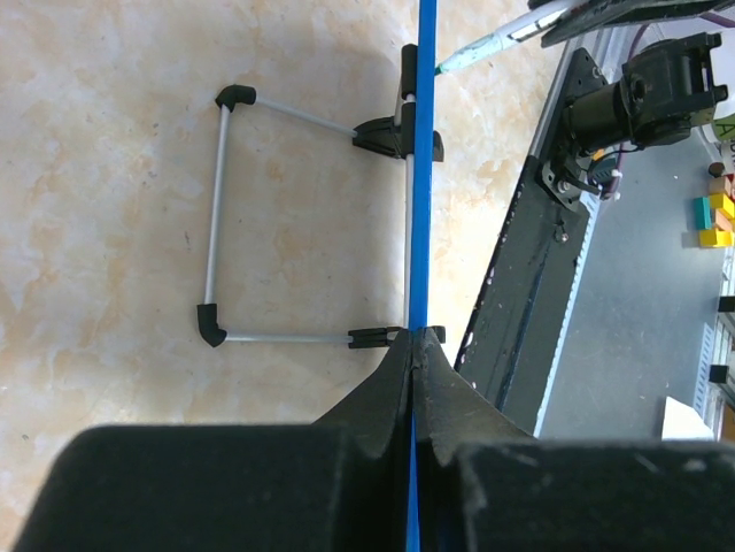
The distance between the lens and the spot at x=31, y=482 is 9.7 inches.
Between the spot at x=422, y=114 and the spot at x=219, y=411, the one closer to the camera is the spot at x=422, y=114.
The spot at x=619, y=340 is at a depth of 22.5 inches.
Of the spot at x=558, y=390 and the spot at x=280, y=84, the one nearer the lens is the spot at x=280, y=84.
